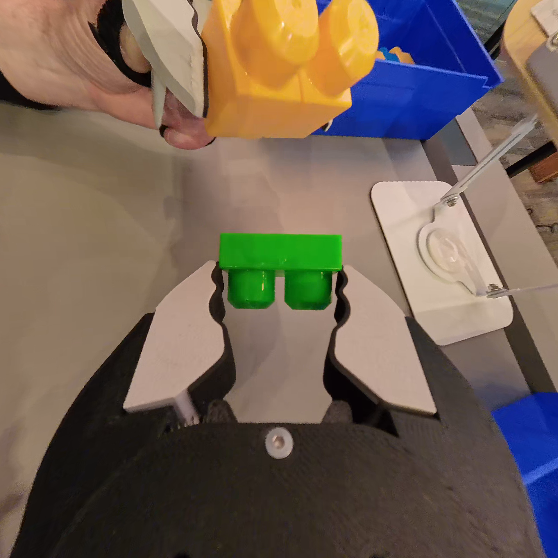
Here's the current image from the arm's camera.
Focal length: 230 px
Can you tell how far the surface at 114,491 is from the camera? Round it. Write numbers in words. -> four centimetres
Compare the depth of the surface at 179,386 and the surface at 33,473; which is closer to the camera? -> the surface at 179,386
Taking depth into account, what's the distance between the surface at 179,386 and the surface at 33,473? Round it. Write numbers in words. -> nineteen centimetres
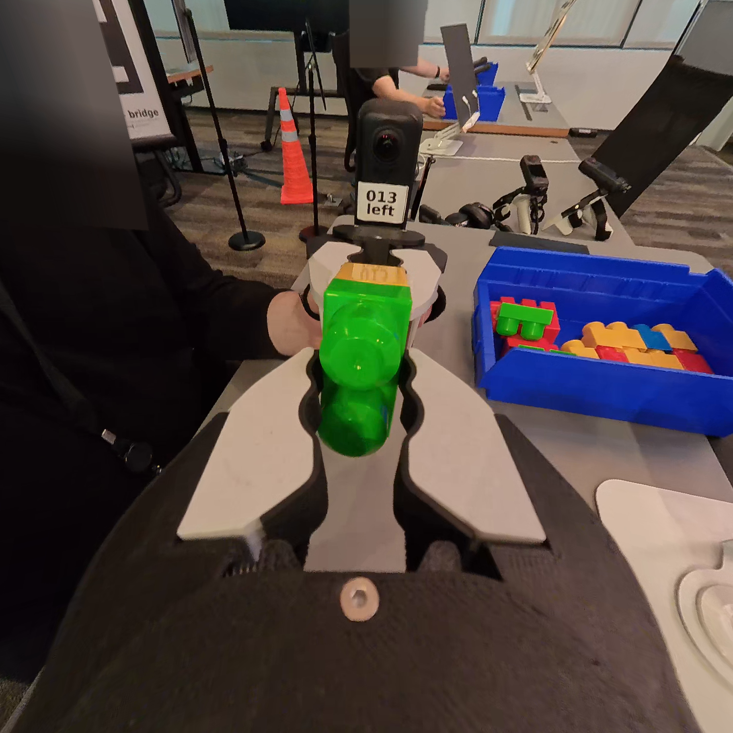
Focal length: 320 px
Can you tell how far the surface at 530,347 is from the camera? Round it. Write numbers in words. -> forty-two centimetres
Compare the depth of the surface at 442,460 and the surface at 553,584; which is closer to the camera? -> the surface at 553,584
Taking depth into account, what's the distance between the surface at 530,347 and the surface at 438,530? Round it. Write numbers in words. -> forty centimetres
